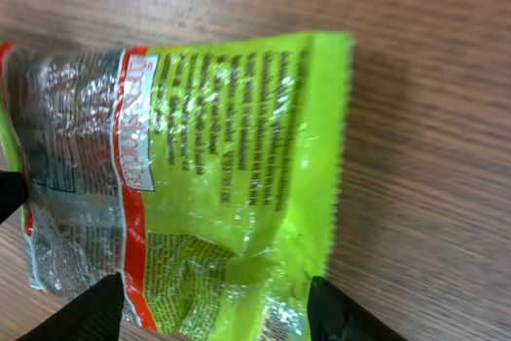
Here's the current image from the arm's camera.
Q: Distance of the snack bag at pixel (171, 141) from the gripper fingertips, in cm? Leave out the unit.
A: 5
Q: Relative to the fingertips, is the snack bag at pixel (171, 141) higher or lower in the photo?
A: higher
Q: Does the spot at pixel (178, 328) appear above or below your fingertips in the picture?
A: below
